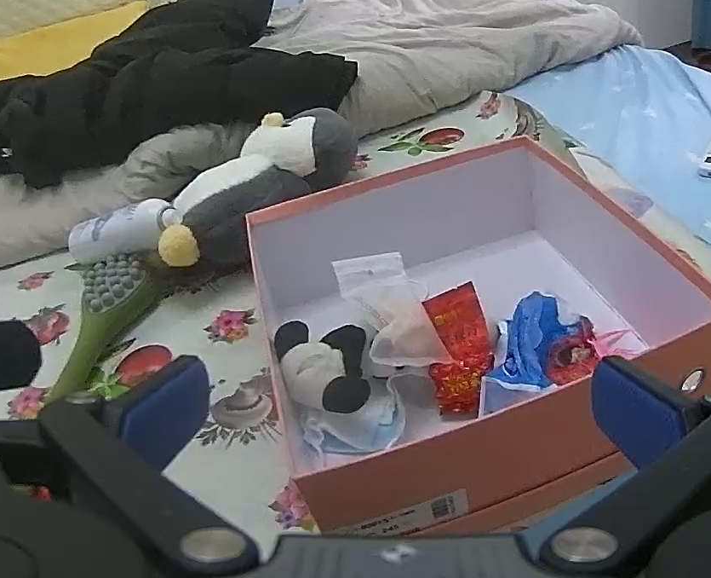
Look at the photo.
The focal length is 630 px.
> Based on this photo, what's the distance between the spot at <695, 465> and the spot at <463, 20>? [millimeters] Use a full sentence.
The distance from the spot at <695, 465> to the spot at <463, 20> is 1285 millimeters.
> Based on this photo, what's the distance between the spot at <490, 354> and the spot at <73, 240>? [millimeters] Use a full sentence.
The distance from the spot at <490, 354> to the spot at <73, 240> is 598 millimeters.
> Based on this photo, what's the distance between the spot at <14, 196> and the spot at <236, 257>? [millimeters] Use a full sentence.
The distance from the spot at <14, 196> to the spot at <236, 257> is 503 millimeters.
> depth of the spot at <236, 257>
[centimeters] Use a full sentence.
The estimated depth of the spot at <236, 257> from the camera is 72.6 centimeters.
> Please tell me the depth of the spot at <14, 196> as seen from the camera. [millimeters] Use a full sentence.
The z-distance from the camera to the spot at <14, 196> is 948 millimeters.
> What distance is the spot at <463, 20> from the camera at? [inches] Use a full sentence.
Along the camera's viewing axis, the spot at <463, 20> is 47.4 inches out.
